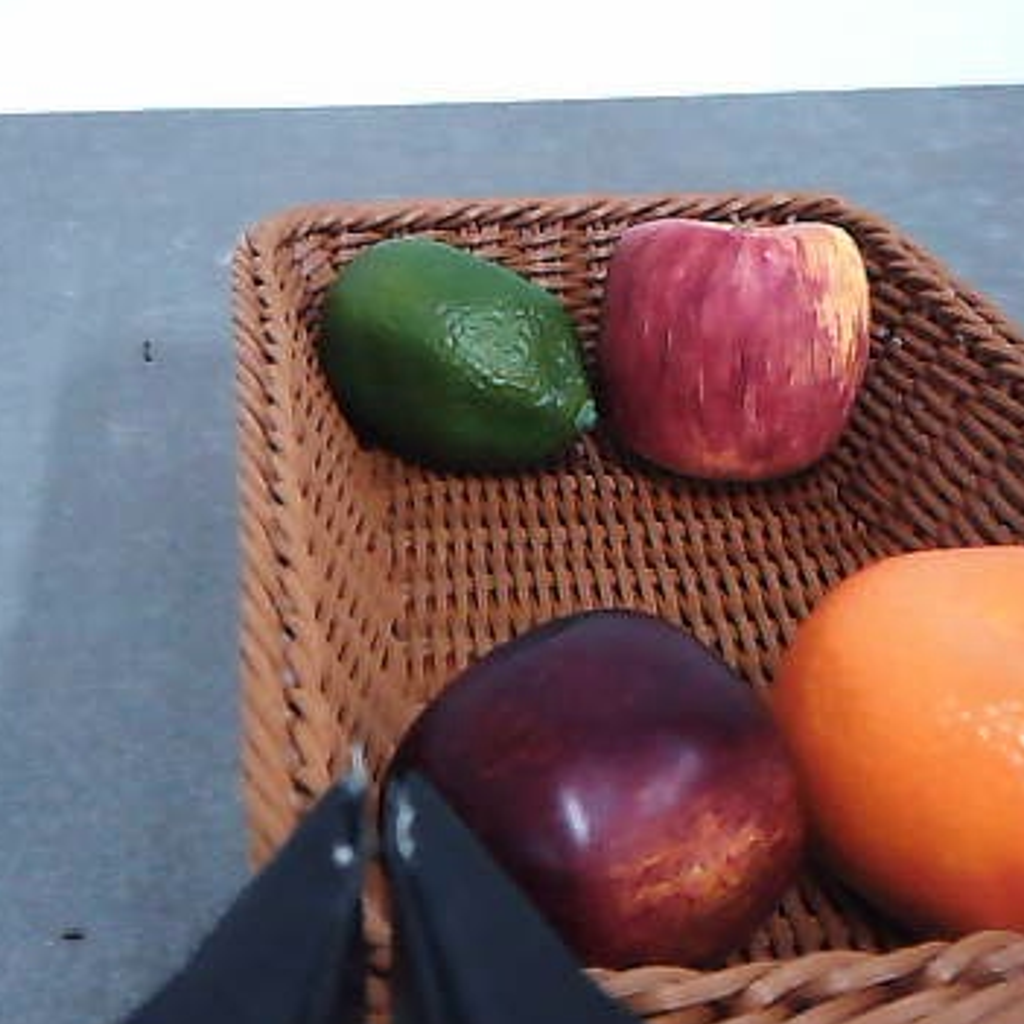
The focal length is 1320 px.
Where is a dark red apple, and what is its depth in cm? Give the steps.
Pixel: (617, 777)
Opposite edges: (498, 647), (762, 924)
Apparent size = √((762 − 498)² + (924 − 647)²) = 383 px
Physical size ≈ 5.9 cm
Distance from the camera = focal length × physical size / apparent size = 1320 × 5.9 / 383 = 20.3 cm
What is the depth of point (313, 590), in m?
0.24
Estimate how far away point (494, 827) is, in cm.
19.9
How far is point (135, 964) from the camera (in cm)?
24.9
